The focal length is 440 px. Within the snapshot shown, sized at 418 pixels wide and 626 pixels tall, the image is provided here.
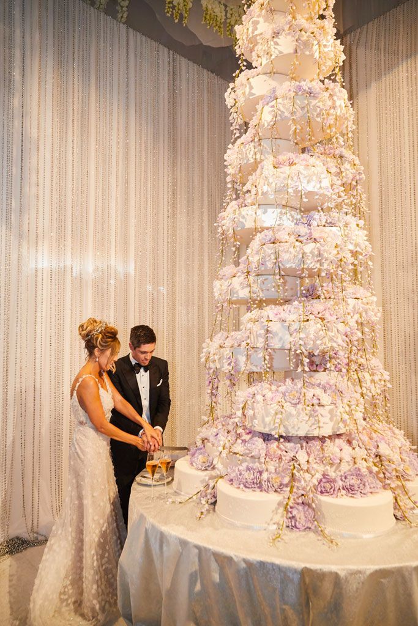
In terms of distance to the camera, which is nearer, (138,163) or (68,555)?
(68,555)

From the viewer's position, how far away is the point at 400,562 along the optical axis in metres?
1.73

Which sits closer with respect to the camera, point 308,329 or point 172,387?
point 308,329

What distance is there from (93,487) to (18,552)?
1.43 m

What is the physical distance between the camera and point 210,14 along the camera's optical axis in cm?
448

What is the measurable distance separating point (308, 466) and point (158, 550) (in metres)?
0.82

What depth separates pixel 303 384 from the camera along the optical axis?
229 centimetres

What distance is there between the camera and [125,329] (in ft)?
14.6

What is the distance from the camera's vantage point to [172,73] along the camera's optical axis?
16.6ft

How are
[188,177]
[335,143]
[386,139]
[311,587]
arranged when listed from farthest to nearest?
[188,177], [386,139], [335,143], [311,587]

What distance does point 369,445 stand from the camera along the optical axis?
231cm

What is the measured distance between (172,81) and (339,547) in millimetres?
4968

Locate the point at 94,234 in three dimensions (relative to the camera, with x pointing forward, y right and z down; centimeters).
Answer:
(430, -112, -77)

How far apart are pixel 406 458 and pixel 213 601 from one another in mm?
1275

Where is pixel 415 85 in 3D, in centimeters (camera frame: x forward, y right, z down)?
(411, 194, -213)

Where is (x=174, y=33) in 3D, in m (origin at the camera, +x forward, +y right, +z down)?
(4.74, -0.38, -3.03)

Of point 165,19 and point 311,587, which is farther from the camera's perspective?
point 165,19

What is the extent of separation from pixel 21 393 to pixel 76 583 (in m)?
1.65

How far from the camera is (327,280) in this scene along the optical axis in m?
2.73

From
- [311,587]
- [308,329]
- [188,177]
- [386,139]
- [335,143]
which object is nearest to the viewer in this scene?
[311,587]

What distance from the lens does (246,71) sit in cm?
275

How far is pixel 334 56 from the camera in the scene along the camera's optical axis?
2.70 metres

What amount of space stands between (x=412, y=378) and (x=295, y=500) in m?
2.45
